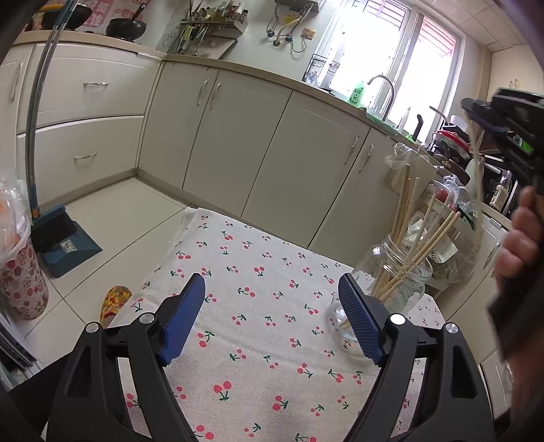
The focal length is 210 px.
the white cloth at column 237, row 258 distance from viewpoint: 258 mm
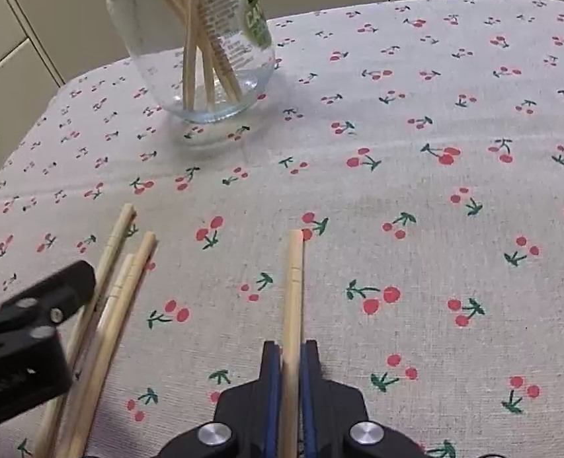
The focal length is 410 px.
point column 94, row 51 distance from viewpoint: 1137 mm
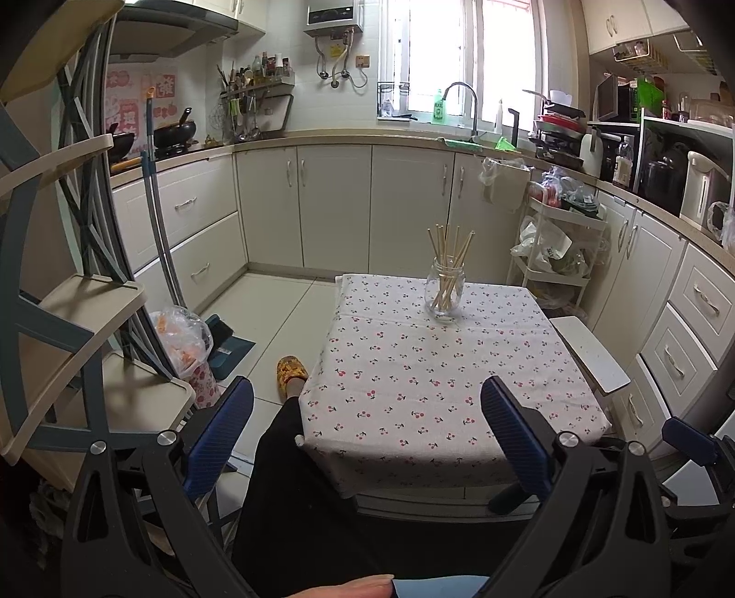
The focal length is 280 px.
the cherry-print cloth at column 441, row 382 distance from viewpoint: 461 mm
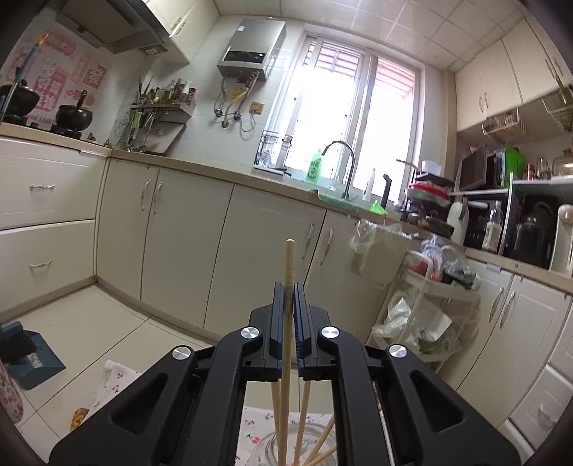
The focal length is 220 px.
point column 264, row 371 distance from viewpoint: 66 mm
